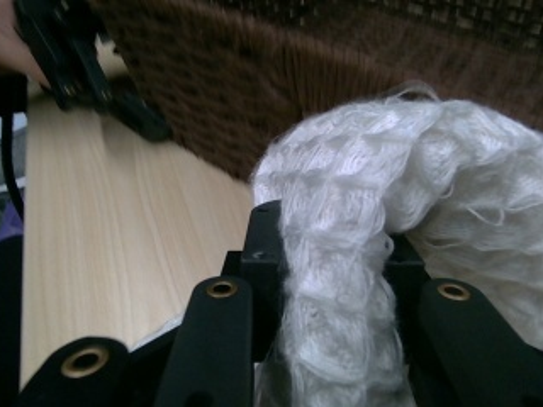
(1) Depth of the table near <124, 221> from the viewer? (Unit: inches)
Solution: 9.5
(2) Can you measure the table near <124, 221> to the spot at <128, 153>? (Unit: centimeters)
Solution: 6.4
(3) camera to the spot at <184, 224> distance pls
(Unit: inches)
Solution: 9.2
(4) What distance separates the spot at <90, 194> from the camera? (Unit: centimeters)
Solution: 25.8
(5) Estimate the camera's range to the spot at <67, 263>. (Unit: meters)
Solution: 0.224
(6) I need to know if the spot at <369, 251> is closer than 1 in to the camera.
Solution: No.
